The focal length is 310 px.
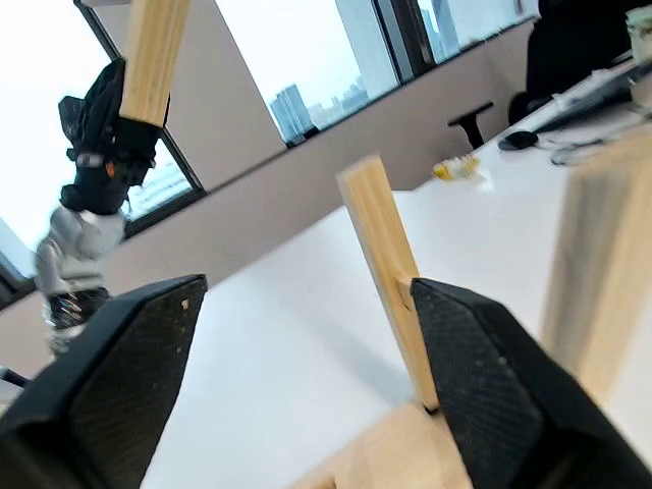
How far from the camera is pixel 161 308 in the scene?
0.074m

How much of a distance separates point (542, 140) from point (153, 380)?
0.925 m

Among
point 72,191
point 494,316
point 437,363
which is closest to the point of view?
point 494,316

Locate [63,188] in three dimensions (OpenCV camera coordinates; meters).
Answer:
(-0.259, -0.074, 0.310)

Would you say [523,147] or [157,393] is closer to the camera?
[157,393]

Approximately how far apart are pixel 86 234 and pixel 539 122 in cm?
101.5

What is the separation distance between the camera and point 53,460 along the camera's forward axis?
4.9cm

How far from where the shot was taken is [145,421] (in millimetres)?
68

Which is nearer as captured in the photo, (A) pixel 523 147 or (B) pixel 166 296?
(B) pixel 166 296

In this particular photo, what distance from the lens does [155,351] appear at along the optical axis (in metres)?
0.071

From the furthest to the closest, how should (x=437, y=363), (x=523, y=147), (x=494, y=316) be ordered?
(x=523, y=147) > (x=437, y=363) > (x=494, y=316)

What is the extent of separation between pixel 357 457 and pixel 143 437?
25.5 cm

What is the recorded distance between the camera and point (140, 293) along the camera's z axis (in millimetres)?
74

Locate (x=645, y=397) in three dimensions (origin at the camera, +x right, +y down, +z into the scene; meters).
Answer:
(0.244, 0.102, 0.228)

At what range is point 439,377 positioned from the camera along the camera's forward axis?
3.34 inches

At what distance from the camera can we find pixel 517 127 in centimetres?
86.3

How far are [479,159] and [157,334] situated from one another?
0.932 meters

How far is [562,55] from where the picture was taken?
1.305 m

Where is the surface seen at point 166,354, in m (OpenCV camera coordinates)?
(-0.038, 0.022, 0.076)

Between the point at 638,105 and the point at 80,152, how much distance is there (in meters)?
0.989

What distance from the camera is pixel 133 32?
22.9cm

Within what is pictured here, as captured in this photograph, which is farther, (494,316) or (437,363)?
(437,363)

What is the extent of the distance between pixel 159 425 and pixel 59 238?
344mm
